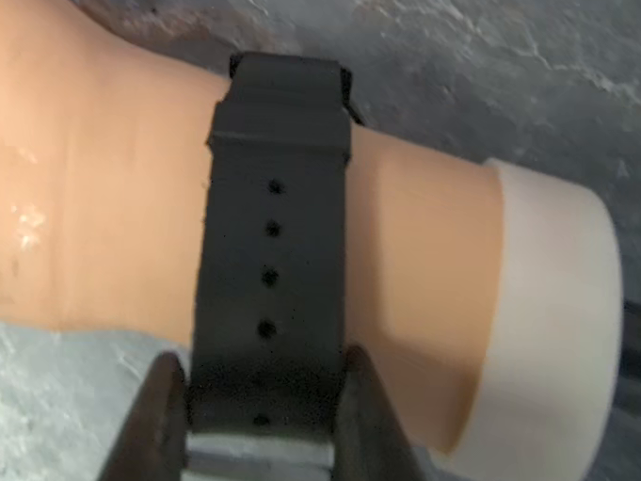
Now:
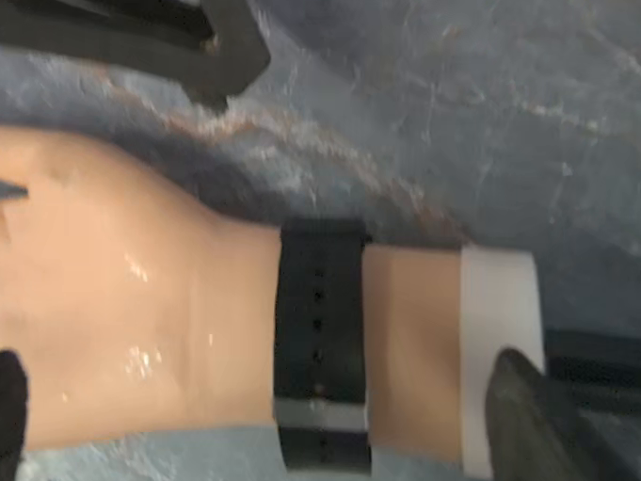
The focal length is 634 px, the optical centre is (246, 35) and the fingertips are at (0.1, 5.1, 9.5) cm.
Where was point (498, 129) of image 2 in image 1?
[546, 100]
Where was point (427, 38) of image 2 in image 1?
out of view
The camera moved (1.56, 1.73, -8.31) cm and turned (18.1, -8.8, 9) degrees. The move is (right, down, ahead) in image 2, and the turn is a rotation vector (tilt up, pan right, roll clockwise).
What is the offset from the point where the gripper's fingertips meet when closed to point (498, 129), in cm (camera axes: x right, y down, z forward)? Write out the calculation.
Same point in image 1: (546, 100)
Lens distortion: small
Without the rotation = (546, 100) rotated by (-18.1, 8.8, -9) degrees = (732, 266)
Disparity in x = 732 - 498 = 234 px
Pixels from centre = 732 - 246 = 486 px
Depth = (focal length * move right - pixels from centre * move ahead) / disparity = (634 * 1.56 - 486 * (-8.31)) / 234 = (989.04 - (-4038.66)) / 234 = 5027.7 / 234 = 21.5 cm
Right of the camera ~ 8.6 cm
Down from the camera ~ 3.0 cm
Offset = (right, down, depth) - fingertips = (8.6, 3.0, 21.5) - (0.1, 5.1, 9.5) = (8.5, -2.1, 12.0) cm
If I closed now, would that point be between the fingertips? no
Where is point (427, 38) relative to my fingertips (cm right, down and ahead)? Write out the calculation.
Same point in image 1: out of view, so can't triangulate
Depth ~ 23.3 cm
Right of the camera = (x - centre x) * depth / focal length = (427 - 246) * 23.3 / 634 = 6.7 cm
Down from the camera = (y - centre y) * depth / focal length = (38 - 35) * 23.3 / 634 = 0.1 cm
Offset = (right, down, depth) - fingertips = (6.7, 0.1, 23.3) - (0.1, 5.1, 9.5) = (6.6, -5.0, 13.8) cm
If I closed now, would that point be between the fingertips? no
